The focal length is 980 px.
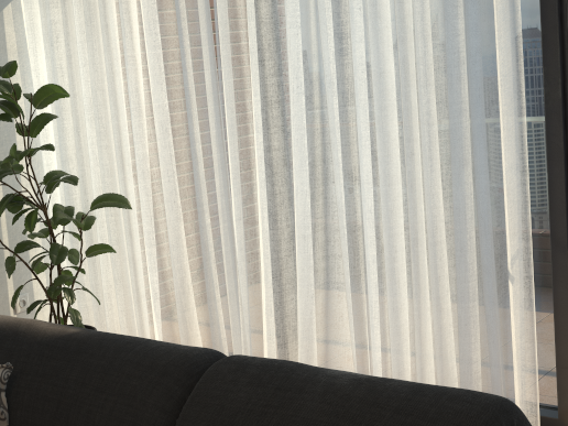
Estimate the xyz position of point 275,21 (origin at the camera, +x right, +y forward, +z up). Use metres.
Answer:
(-0.03, 3.71, 0.73)

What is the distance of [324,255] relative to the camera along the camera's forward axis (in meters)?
3.76

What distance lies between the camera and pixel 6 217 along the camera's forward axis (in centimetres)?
443

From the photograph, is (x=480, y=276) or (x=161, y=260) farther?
(x=161, y=260)

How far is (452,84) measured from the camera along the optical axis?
128 inches

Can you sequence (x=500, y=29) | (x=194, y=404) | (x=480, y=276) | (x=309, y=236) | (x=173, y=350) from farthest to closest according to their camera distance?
(x=309, y=236), (x=480, y=276), (x=500, y=29), (x=173, y=350), (x=194, y=404)

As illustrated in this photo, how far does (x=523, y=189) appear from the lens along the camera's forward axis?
3160 millimetres

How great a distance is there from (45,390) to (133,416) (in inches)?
11.5

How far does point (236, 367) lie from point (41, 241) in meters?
2.81

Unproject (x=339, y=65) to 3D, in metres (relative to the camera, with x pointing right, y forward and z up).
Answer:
(0.19, 3.47, 0.52)

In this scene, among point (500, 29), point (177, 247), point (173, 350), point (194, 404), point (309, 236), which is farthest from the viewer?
point (177, 247)

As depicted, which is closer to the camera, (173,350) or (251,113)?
(173,350)

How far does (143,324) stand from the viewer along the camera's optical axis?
14.1ft

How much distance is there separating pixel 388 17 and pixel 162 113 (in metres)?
1.09

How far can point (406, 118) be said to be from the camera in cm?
333

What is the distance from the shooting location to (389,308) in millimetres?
3534

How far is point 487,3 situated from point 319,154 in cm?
85

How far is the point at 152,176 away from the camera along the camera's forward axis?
4131mm

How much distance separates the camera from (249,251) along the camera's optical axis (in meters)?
3.89

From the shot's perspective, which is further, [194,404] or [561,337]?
[561,337]

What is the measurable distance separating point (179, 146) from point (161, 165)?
0.11 m

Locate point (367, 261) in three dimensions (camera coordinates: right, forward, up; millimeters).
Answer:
(297, 3573, -174)

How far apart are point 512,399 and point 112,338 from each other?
1.69 m
